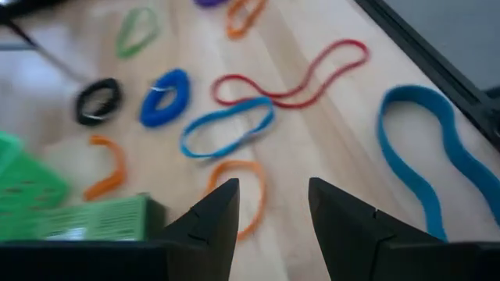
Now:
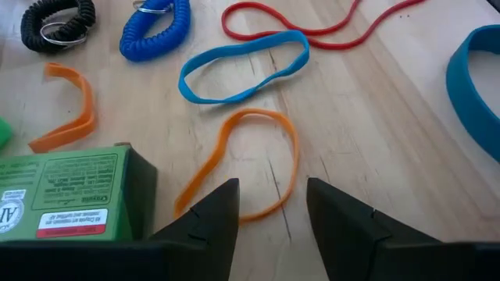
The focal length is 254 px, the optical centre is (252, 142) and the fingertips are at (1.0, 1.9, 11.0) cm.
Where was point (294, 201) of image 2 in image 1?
[264, 228]
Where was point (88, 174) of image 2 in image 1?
[121, 215]
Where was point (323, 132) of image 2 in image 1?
[283, 174]
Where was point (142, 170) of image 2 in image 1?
[157, 210]
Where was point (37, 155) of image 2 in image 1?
[88, 205]
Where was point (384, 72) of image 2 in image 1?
[331, 123]
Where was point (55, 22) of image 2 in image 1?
[93, 100]
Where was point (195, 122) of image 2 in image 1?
[193, 172]
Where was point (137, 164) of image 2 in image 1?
[153, 207]
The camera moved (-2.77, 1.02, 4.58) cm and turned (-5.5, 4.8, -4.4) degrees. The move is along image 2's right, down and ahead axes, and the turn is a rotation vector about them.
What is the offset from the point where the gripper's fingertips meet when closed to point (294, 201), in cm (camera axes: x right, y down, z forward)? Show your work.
Same point in image 1: (264, 228)
Lens distortion: small
With the camera's turn undone = (264, 228) rotated by (5.5, -4.8, 4.4) degrees = (237, 201)
Shift in x = 237 - 294 = -57 px
Pixels from centre = 237 - 252 = -15 px
Depth = (focal length * move right - pixels from centre * move ahead) / shift = (254 * (-2.77) - (-15) * 4.58) / (-57) = (-703.58 - (-68.7)) / (-57) = -634.88 / (-57) = 11.1 cm
Right of the camera = (x - centre x) * depth / focal length = (294 - 252) * 11.1 / 254 = 1.8 cm
Down from the camera = (y - centre y) * depth / focal length = (201 - 142) * 11.1 / 254 = 2.6 cm
Offset = (right, down, depth) - fingertips = (1.8, 2.6, 11.1) - (1.0, 1.9, 11.0) = (0.8, 0.7, 0.1) cm
If I closed now, would that point be between the fingertips? yes
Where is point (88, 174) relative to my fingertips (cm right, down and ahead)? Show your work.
Same point in image 1: (121, 215)
Lens distortion: small
With the camera's turn undone = (121, 215) rotated by (5.5, -4.8, 4.4) degrees = (91, 181)
Shift in y = 181 - 174 = 7 px, too small to triangulate
Depth ~ 9.1 cm
Right of the camera = (x - centre x) * depth / focal length = (88 - 252) * 9.1 / 254 = -5.9 cm
Down from the camera = (y - centre y) * depth / focal length = (174 - 142) * 9.1 / 254 = 1.1 cm
Offset = (right, down, depth) - fingertips = (-5.9, 1.1, 9.1) - (1.0, 1.9, 11.0) = (-6.9, -0.8, -1.9) cm
If I closed now, would that point be between the fingertips? no
